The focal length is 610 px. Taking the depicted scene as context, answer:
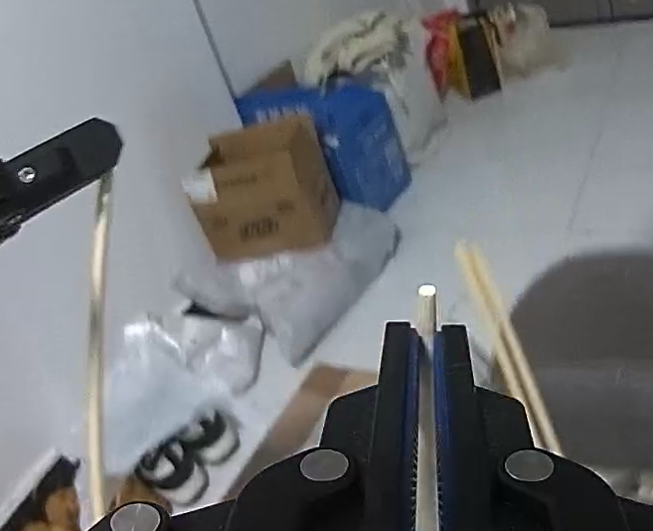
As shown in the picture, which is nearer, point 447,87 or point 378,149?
point 378,149

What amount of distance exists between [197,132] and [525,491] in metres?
1.351

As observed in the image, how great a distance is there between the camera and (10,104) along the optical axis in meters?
0.966

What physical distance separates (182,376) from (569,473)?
96.4 centimetres

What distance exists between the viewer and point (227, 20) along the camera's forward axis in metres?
1.394

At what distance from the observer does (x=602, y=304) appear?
0.790ft

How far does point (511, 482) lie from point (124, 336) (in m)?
1.180

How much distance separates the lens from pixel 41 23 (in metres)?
0.994

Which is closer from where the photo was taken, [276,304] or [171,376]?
[171,376]

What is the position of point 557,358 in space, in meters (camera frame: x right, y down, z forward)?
(0.097, 0.042, 0.246)

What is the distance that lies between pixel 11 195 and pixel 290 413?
349mm

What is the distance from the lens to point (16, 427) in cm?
99.8

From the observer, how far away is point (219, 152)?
132.9 centimetres

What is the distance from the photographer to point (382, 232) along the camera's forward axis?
1.331m

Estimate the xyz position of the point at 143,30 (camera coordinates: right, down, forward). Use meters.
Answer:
(-0.403, -0.480, 1.192)

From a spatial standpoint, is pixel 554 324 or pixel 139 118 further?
pixel 139 118

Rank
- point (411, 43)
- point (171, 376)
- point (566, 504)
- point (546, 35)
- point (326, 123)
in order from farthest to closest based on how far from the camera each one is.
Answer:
point (546, 35) > point (411, 43) > point (326, 123) > point (171, 376) > point (566, 504)

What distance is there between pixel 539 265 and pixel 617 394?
38.48 inches

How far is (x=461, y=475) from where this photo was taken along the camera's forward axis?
0.276 feet

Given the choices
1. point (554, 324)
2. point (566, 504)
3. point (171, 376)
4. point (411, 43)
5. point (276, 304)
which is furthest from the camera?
point (411, 43)

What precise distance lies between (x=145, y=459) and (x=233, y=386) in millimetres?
257

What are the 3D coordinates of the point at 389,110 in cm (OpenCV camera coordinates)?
(15.2, -38.2, 147.6)

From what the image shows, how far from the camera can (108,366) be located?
1.141m
